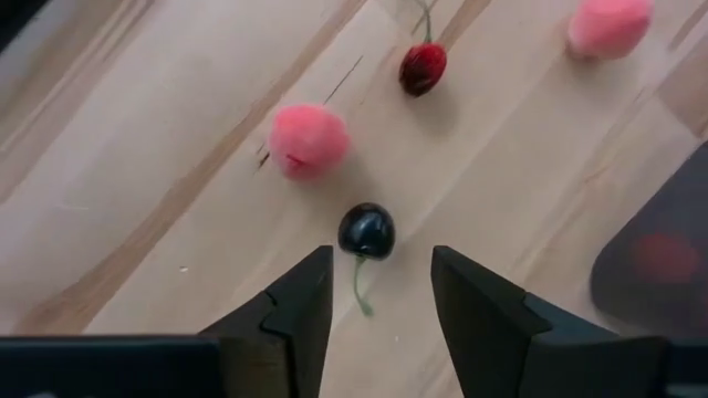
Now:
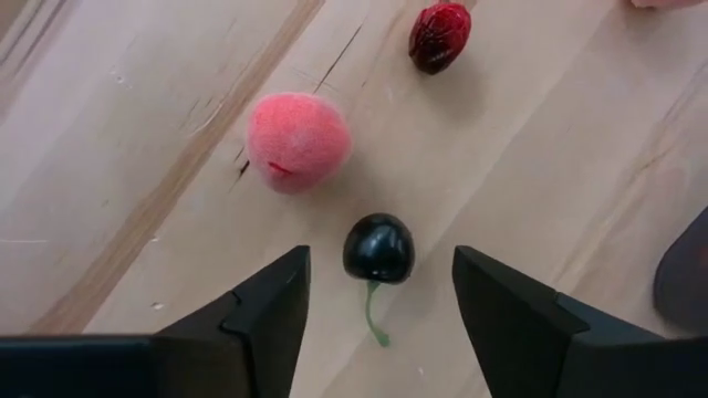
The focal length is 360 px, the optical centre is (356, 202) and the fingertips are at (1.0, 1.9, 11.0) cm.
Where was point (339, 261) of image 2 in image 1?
[334, 240]
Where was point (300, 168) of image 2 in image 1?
[310, 161]
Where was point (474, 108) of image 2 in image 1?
[448, 125]
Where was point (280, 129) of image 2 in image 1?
[297, 130]
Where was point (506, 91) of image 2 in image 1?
[474, 113]
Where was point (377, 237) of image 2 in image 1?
[366, 221]
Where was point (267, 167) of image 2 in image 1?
[284, 158]
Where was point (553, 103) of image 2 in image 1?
[512, 125]
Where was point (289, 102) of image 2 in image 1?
[304, 110]
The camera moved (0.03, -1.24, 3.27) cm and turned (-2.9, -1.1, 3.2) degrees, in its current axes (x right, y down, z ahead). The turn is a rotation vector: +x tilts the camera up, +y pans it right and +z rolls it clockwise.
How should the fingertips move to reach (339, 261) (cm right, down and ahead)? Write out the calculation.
Same point in image 1: (334, 240)
Lens distortion: small
Without the rotation = (334, 240) rotated by (2.9, 1.1, -3.2) degrees = (343, 223)
Shift in y = 223 - 261 = -38 px
Pixels from centre = 223 - 202 = 21 px
Depth = (focal length * move down - pixels from centre * move ahead) / shift = (360 * (-1.24) - 21 * 3.27) / (-38) = (-446.4 - 68.67) / (-38) = -515.07 / (-38) = 13.6 cm
Right of the camera = (x - centre x) * depth / focal length = (339 - 356) * 13.6 / 360 = -0.6 cm
Down from the camera = (y - centre y) * depth / focal length = (261 - 202) * 13.6 / 360 = 2.2 cm
Offset = (right, down, depth) - fingertips = (-0.6, 2.2, 13.6) - (1.0, 1.9, 11.0) = (-1.6, 0.3, 2.6) cm
Between the fingers? no
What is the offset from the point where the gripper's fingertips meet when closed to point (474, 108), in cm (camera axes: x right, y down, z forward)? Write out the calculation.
Same point in image 1: (448, 125)
Lens distortion: small
Without the rotation = (448, 125) rotated by (2.9, 1.1, -3.2) degrees = (452, 100)
Shift in x = 452 - 474 = -22 px
Pixels from centre = 452 - 356 = 96 px
Depth = (focal length * move right - pixels from centre * move ahead) / shift = (360 * 0.03 - 96 * 3.27) / (-22) = (10.8 - 313.92) / (-22) = -303.12 / (-22) = 13.8 cm
Right of the camera = (x - centre x) * depth / focal length = (474 - 356) * 13.8 / 360 = 4.5 cm
Down from the camera = (y - centre y) * depth / focal length = (108 - 202) * 13.8 / 360 = -3.6 cm
Offset = (right, down, depth) - fingertips = (4.5, -3.6, 13.8) - (1.0, 1.9, 11.0) = (3.5, -5.5, 2.8) cm
Between the fingers? no
